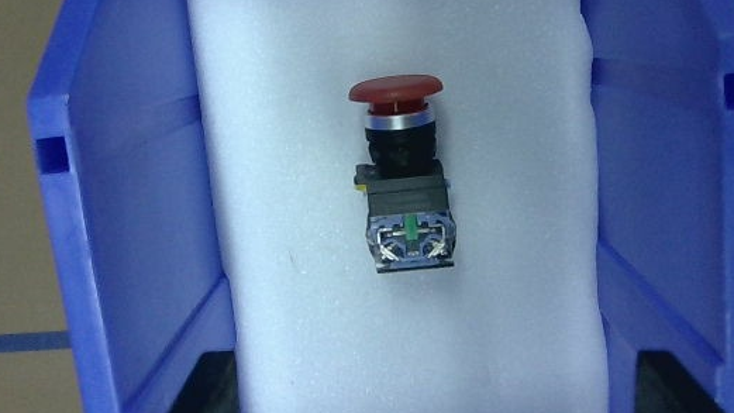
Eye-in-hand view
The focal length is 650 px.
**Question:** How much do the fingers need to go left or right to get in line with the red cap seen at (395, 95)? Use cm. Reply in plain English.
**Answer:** Just about 1.2 centimetres to the left.

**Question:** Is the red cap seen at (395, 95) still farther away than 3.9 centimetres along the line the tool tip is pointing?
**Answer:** Yes

